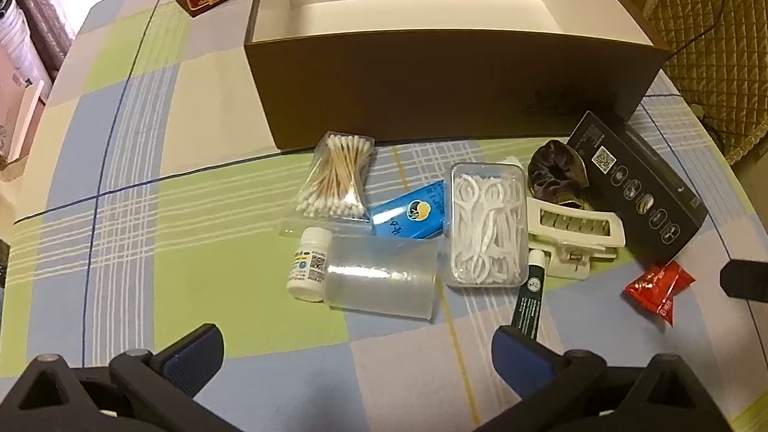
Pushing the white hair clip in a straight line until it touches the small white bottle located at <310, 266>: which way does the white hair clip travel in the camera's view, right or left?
left
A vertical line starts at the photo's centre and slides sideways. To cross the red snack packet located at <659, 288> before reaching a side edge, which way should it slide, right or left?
right
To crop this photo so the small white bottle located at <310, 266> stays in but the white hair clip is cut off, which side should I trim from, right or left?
right
